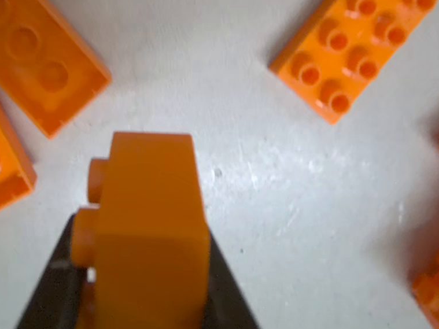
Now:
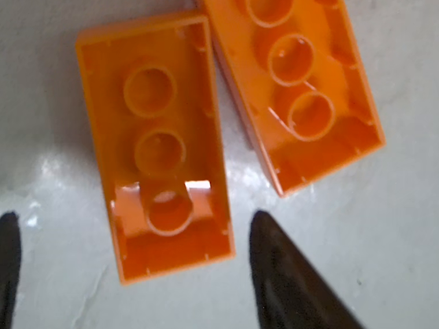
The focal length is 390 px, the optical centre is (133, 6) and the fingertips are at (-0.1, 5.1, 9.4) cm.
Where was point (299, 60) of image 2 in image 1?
[29, 42]
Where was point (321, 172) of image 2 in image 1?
[73, 113]
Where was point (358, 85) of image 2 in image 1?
[75, 46]
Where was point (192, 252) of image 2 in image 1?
[3, 195]
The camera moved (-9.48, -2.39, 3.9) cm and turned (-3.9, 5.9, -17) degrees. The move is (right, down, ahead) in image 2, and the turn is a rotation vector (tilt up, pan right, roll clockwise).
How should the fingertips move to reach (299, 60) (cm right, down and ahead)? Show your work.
Match in image 1: (29, 42)
Lens distortion: small
Corrected for the turn = (29, 42) rotated by (3.9, -5.9, 17) degrees = (-17, -23)
Shift in x = -17 - 299 = -316 px
Pixels from centre = -17 - 133 = -150 px
Depth = (focal length · move right - pixels from centre · move ahead) / shift = (390 · (-9.48) - (-150) · 3.9) / (-316) = (-3697.2 - (-585)) / (-316) = -3112.2 / (-316) = 9.8 cm
Right of the camera = (x - centre x) · depth / focal length = (299 - 133) · 9.8 / 390 = 4.2 cm
Down from the camera = (y - centre y) · depth / focal length = (60 - 6) · 9.8 / 390 = 1.4 cm
From the fingertips = (right, down, depth) - fingertips = (4.2, 1.4, 9.8) - (-0.1, 5.1, 9.4) = (4.3, -3.7, 0.4) cm
Between the fingers? no
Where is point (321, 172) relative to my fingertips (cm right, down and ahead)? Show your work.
Match in image 1: (73, 113)
Lens distortion: small
Corrected for the turn = (73, 113) rotated by (3.9, -5.9, 17) degrees = (7, 59)
Shift in x = 7 - 321 = -314 px
Pixels from centre = 7 - 133 = -126 px
Depth = (focal length · move right - pixels from centre · move ahead) / shift = (390 · (-9.48) - (-126) · 3.9) / (-314) = (-3697.2 - (-491.4)) / (-314) = -3205.8 / (-314) = 10.2 cm
Right of the camera ≈ 4.9 cm
Down from the camera ≈ 4.1 cm
From the fingertips = (right, down, depth) - fingertips = (4.9, 4.1, 10.2) - (-0.1, 5.1, 9.4) = (5.0, -1.0, 0.8) cm
Between the fingers? no
